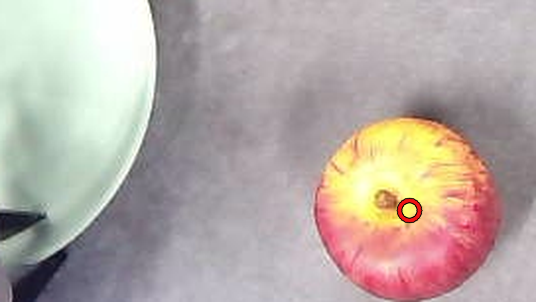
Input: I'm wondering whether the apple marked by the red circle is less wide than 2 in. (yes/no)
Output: no
